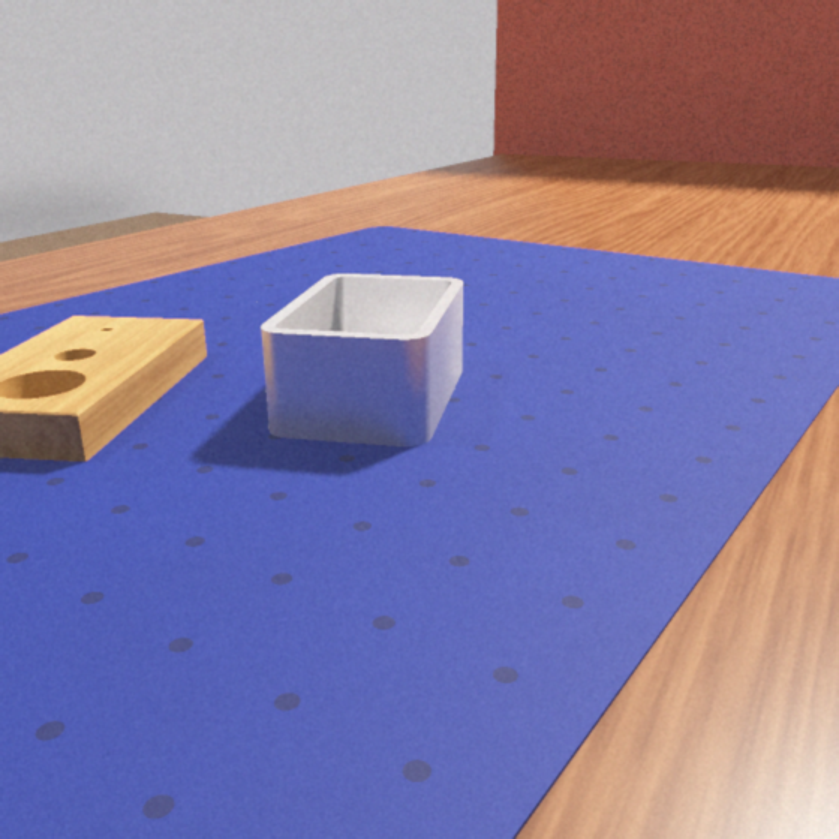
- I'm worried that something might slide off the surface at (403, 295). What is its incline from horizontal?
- about 90 deg
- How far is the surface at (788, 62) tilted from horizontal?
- about 90 deg
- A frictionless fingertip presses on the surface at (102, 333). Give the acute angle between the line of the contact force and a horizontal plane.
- about 89 deg
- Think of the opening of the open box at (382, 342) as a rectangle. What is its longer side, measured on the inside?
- about 66 mm
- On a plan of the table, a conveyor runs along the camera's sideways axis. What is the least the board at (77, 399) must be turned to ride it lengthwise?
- about 83 deg
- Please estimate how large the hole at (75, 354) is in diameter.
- about 13 mm
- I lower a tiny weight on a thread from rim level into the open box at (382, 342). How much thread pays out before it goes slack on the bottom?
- about 28 mm
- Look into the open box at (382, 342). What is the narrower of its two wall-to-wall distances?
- about 41 mm
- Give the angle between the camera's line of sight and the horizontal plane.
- about 22 deg
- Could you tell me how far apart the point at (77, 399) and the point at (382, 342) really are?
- about 87 mm
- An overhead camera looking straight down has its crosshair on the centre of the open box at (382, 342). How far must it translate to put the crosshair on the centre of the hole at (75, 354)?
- about 97 mm
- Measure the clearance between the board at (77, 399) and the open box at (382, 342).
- about 43 mm
